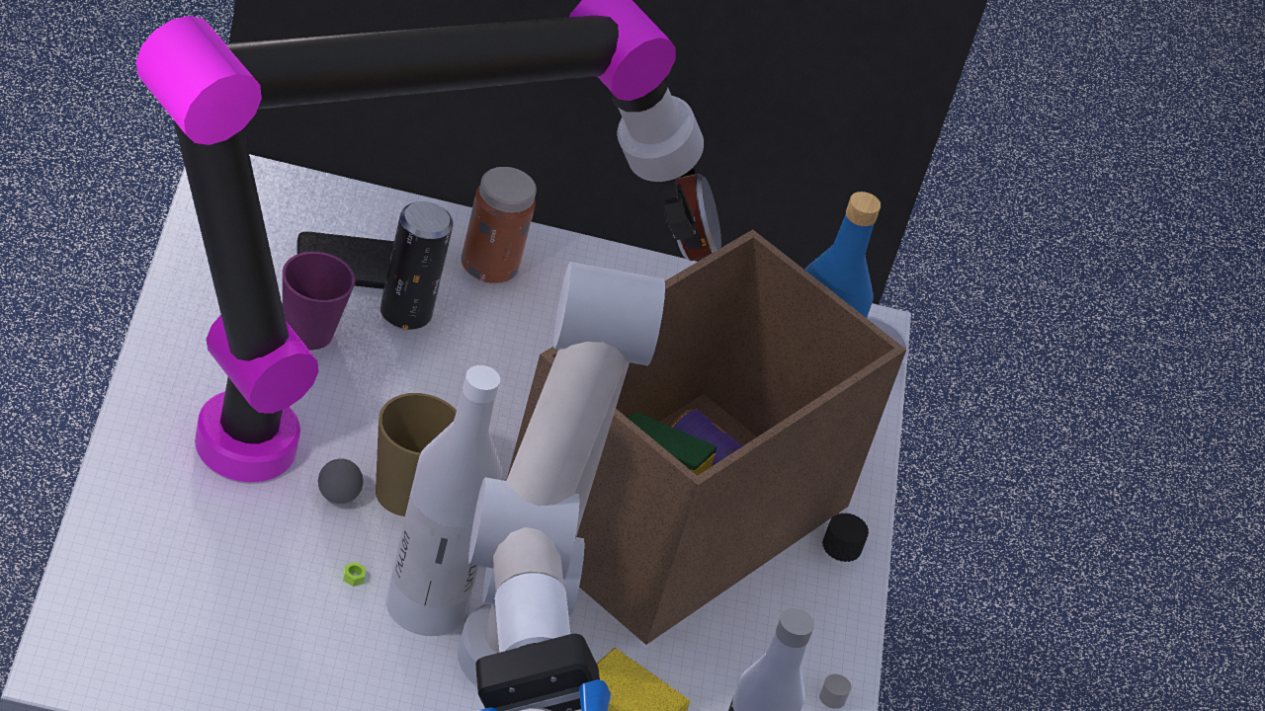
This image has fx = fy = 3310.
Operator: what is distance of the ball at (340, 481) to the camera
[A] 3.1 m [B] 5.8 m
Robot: [A]
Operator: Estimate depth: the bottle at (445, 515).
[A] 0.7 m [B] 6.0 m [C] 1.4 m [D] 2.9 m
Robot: [D]
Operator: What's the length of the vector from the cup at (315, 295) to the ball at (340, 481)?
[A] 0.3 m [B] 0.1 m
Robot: [A]
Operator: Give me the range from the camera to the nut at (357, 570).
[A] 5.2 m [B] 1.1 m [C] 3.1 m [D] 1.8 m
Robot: [C]
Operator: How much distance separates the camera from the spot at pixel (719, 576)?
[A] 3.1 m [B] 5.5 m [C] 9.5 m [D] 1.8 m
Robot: [A]
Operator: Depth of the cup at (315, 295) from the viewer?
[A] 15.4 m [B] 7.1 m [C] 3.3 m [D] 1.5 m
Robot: [C]
